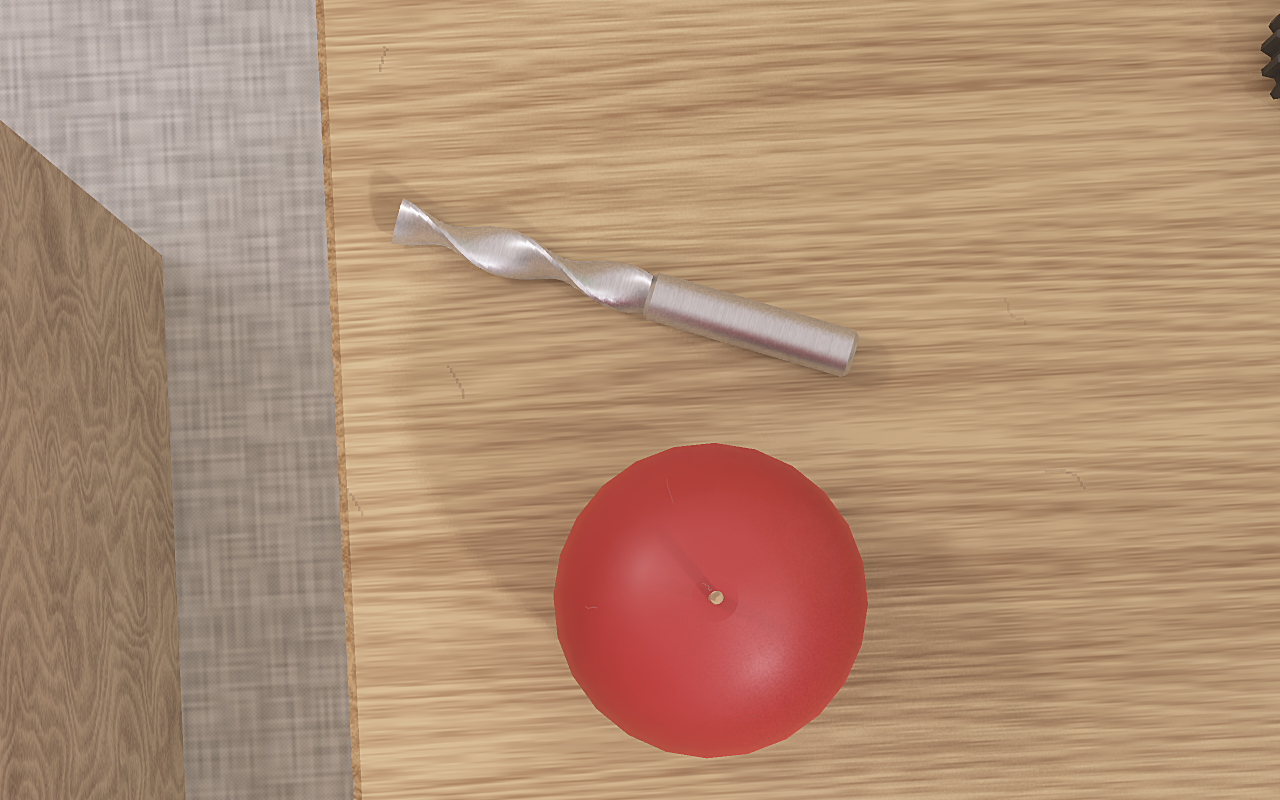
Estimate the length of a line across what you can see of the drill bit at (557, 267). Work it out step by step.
Real size ≈ 10.1 cm
Endpoints: (397, 220), (853, 355)
Apparent size = √((853 - 397)² + (355 - 220)²) = 476 px
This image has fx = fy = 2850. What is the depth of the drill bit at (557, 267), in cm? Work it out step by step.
Distance = focal length · real size / apparent size = 2850 · 10.1 / 476 = 60.5 cm
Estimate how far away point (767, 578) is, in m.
0.55
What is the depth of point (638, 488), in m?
0.56
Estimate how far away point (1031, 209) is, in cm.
61.6
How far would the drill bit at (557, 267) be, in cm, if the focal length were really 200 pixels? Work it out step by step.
Distance = focal length · real size / apparent size = 200 · 10.1 / 476 = 4.2 cm
